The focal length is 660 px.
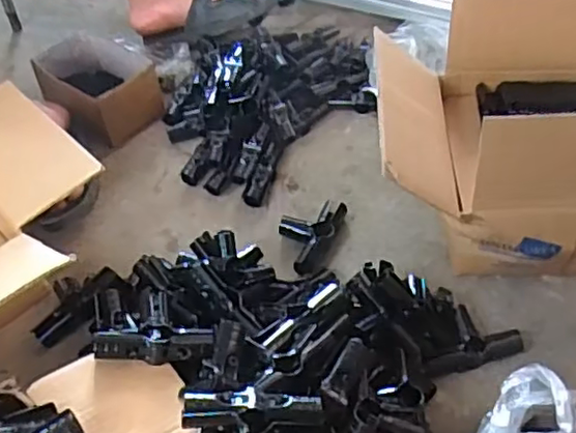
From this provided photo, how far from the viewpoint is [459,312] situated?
34.52 inches

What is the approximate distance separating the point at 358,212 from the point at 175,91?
1.448 ft

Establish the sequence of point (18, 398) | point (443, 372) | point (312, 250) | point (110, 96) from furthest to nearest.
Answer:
point (110, 96) → point (312, 250) → point (443, 372) → point (18, 398)

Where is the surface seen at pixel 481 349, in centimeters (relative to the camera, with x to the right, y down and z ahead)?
(25.1, 17.3, 83.9)

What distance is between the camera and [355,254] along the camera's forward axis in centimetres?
98.8

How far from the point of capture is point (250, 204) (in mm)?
1053

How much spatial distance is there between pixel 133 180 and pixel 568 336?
71.9 centimetres

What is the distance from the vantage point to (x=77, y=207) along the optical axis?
1.025 metres

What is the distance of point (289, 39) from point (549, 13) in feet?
1.662

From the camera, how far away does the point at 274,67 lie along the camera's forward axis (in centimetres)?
121.1

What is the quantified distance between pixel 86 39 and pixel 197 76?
213 mm

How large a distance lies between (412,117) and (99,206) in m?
0.513

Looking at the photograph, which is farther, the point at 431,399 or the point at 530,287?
the point at 530,287

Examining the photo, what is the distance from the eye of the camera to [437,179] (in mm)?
858

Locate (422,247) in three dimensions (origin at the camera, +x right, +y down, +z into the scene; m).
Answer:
(0.202, 0.046, 0.979)

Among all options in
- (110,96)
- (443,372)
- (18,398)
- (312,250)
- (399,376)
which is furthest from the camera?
(110,96)

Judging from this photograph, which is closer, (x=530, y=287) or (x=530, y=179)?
(x=530, y=179)

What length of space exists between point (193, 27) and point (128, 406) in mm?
890

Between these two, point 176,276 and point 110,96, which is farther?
point 110,96

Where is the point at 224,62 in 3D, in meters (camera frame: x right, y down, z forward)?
(-0.117, -0.284, 1.225)

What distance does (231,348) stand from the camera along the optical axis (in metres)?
0.677

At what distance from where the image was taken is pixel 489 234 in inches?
34.75

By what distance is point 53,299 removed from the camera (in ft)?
3.030
